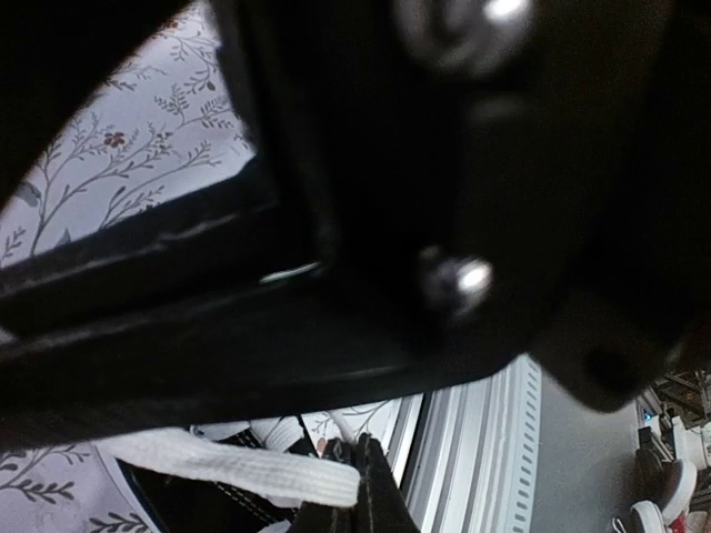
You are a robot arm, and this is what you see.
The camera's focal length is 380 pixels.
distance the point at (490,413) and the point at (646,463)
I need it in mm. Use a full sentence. Measured in 3D, the distance from the point at (490,413) to the point at (646,463) is 374 mm.
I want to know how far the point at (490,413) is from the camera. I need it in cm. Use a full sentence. The distance from the camera to the point at (490,413) is 27.7 cm.
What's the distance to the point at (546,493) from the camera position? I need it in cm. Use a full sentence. The estimated depth of the point at (546,493) from the camera is 26.9 cm.
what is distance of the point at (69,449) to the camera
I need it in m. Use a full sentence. The distance between the lens and the point at (69,449) is 0.114 m.
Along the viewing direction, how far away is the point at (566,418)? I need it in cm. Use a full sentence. The distance from the camera to the point at (566,418) is 34.6 cm.
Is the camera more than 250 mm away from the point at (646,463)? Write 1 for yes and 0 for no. 1
